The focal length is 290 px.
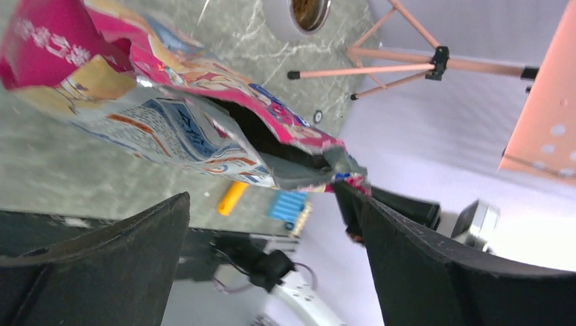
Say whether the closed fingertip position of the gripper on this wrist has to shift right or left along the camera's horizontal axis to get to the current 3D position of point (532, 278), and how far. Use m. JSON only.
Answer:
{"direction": "right", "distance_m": 0.045}

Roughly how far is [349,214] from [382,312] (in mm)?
255

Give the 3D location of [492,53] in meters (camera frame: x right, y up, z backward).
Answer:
(0.560, 0.302, -0.789)

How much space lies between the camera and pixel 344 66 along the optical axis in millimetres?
831

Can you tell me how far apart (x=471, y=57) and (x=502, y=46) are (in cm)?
8.8

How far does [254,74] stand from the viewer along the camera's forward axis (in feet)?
1.904

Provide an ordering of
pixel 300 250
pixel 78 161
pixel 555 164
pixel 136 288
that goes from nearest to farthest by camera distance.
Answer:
pixel 136 288 < pixel 78 161 < pixel 555 164 < pixel 300 250

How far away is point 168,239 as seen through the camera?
0.399 ft

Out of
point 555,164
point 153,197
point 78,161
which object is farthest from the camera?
point 555,164

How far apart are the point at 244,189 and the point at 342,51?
459 millimetres

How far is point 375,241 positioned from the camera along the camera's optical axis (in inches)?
4.86

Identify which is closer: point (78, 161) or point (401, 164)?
point (78, 161)

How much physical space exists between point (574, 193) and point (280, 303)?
84.0 cm

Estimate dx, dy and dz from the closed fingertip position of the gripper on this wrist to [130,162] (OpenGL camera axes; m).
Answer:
(-0.233, 0.021, -0.296)

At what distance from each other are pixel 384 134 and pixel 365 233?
0.830m

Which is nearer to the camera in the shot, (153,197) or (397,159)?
(153,197)

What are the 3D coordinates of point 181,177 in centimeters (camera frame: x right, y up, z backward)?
(-19.1, -2.3, -52.9)

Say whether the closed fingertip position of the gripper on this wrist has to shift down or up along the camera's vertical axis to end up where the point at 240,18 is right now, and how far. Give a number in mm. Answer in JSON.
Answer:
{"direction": "up", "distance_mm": 273}

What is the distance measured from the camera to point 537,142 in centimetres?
54.8

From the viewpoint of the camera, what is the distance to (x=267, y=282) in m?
0.631

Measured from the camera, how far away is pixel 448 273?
68 mm

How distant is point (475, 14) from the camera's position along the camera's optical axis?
70.0 centimetres

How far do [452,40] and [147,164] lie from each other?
0.841 meters

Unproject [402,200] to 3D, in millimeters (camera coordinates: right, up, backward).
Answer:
(134, -42, -341)

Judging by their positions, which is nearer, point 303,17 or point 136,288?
point 136,288

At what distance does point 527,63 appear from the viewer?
0.764 metres

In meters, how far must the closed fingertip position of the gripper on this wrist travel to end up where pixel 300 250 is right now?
0.870
